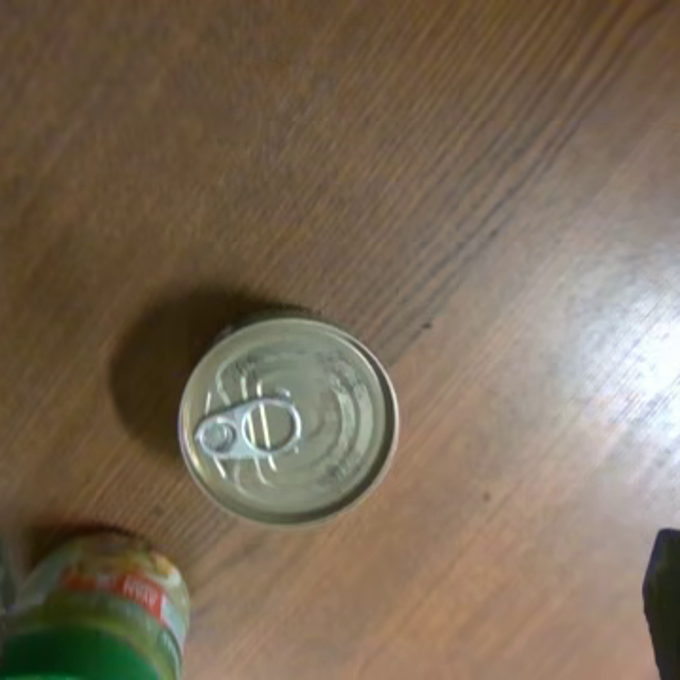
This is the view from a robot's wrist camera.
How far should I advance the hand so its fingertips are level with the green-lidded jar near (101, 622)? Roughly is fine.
7 centimetres

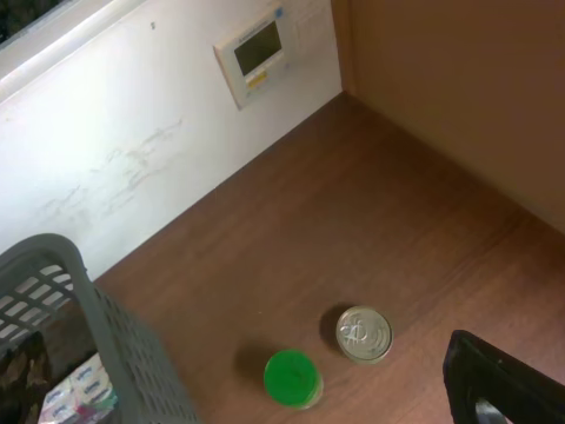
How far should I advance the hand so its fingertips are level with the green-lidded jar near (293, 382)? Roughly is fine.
27 centimetres

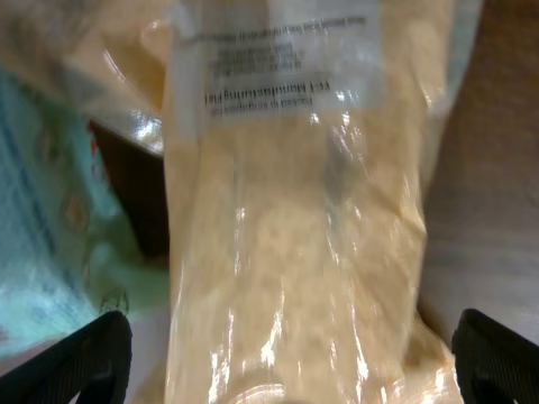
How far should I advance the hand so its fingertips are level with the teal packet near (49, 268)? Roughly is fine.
4 centimetres

